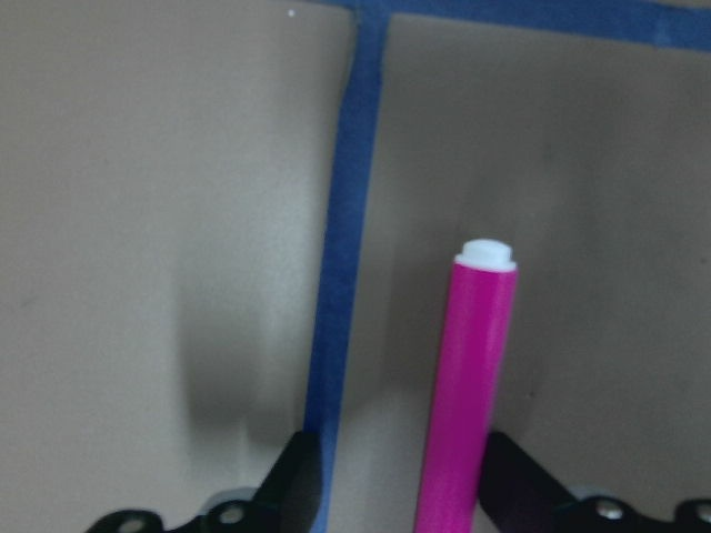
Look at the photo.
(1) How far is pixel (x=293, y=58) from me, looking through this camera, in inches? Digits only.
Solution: 5.4
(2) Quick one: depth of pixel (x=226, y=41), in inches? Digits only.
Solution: 5.4
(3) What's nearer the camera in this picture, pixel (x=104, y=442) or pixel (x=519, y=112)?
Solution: pixel (x=519, y=112)
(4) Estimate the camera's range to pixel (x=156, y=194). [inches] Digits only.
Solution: 5.8
